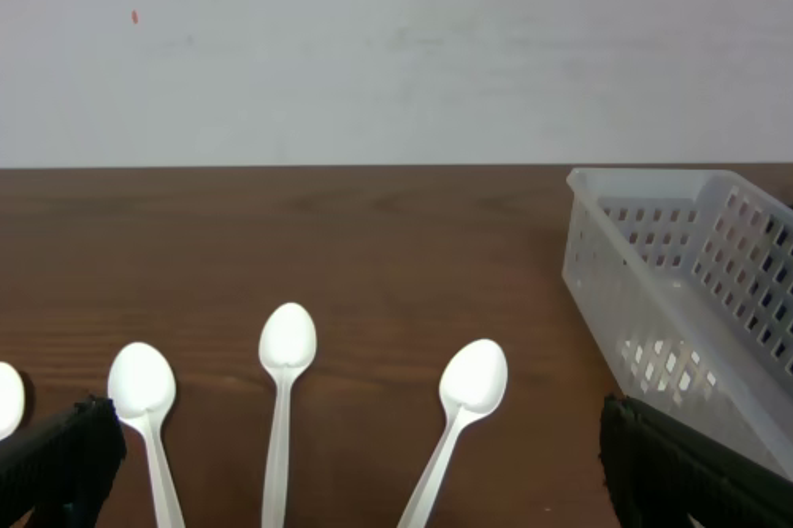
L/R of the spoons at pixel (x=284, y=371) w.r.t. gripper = left
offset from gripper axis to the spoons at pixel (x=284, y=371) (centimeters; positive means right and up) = [-4.3, -14.1]
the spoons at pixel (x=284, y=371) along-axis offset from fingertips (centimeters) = 18.3
